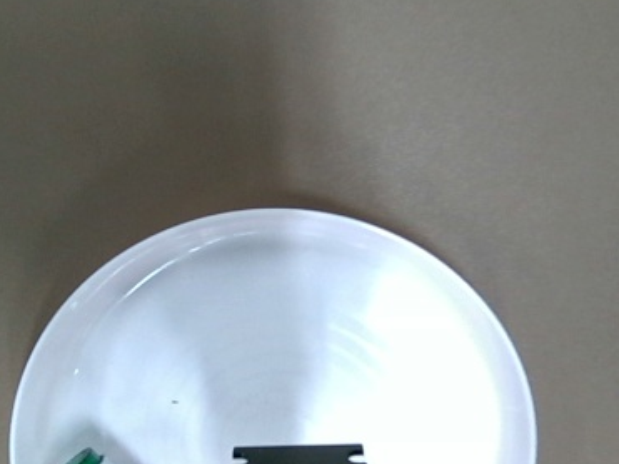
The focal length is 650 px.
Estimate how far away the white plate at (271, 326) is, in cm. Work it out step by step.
Real size ~ 17.7 cm
Edge pixels: (14, 417), (525, 380)
Apparent size = sqrt((525 - 14)**2 + (417 - 380)**2) = 512 px
Depth = focal length * real size / apparent size = 650 * 17.7 / 512 = 22.5 cm
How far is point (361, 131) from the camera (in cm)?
21.8
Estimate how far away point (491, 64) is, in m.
0.216
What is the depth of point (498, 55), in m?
0.215
